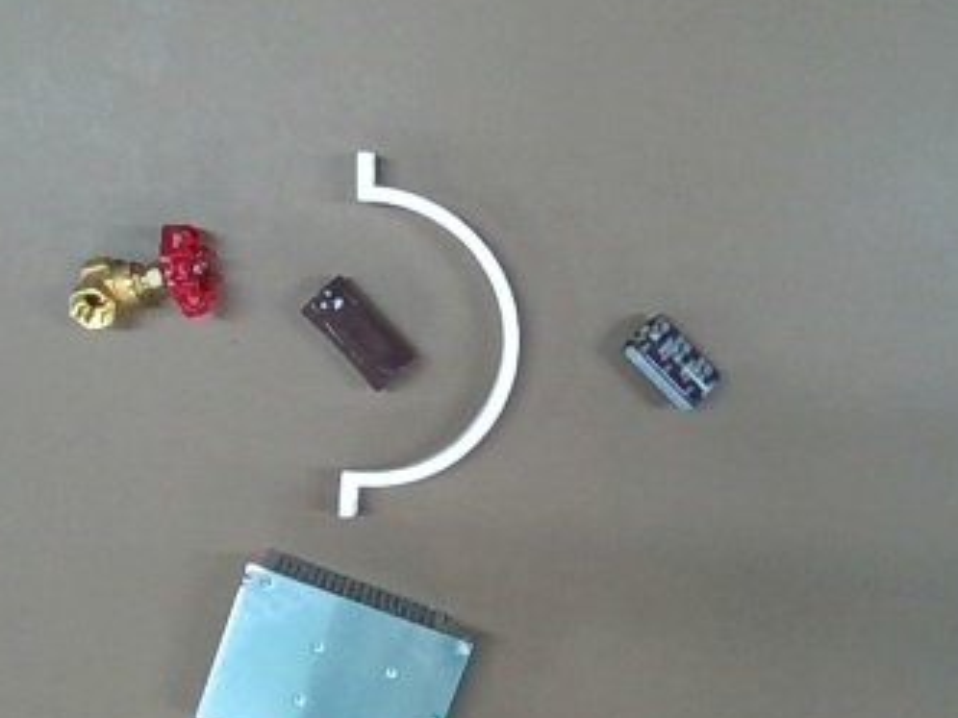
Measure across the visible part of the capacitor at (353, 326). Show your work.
Real size ≈ 6.5 cm
Opposite edges: (318, 289), (402, 377)
Size in the image = √((402 - 318)² + (377 - 289)²) = 122 px
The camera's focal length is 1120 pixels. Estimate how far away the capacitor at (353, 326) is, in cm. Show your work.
Depth = focal length × real size / size in the image = 1120 × 6.5 / 122 = 59.7 cm
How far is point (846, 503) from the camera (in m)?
0.624
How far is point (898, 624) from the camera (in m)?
0.632
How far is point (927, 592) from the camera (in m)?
0.628
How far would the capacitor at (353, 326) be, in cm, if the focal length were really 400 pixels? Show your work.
Depth = focal length × real size / size in the image = 400 × 6.5 / 122 = 21.3 cm
